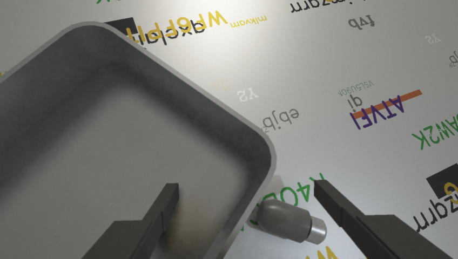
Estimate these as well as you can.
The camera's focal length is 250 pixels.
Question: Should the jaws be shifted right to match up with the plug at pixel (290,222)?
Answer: yep

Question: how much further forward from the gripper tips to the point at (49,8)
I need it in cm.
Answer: 7.0 centimetres

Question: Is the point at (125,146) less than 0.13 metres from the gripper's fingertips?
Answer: yep

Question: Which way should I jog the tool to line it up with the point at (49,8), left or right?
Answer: left

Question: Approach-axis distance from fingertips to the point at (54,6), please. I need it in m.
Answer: 0.071 metres

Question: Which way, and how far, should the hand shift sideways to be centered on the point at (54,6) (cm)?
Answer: left by 15.6 centimetres

